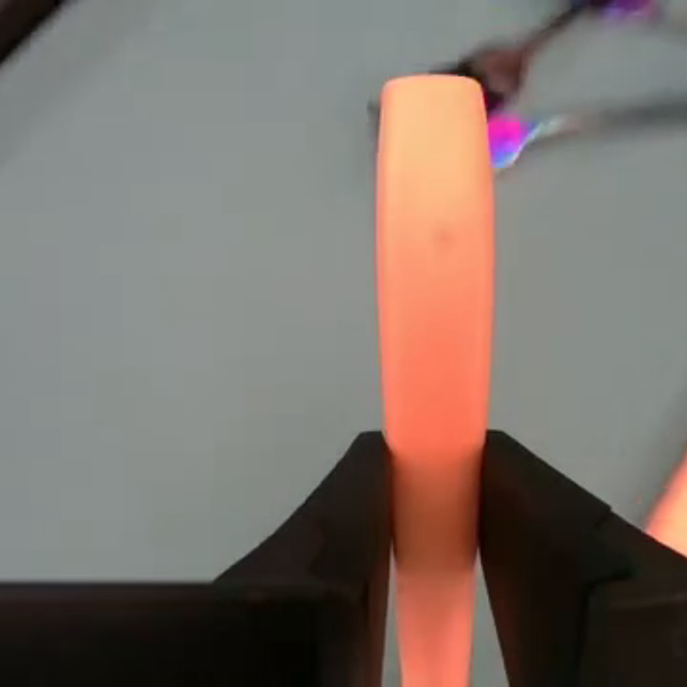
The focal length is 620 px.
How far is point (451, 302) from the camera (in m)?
0.083
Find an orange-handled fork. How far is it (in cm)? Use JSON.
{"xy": [437, 229], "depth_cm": 8.1}
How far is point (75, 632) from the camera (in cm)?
3.6
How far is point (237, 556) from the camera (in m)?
0.195
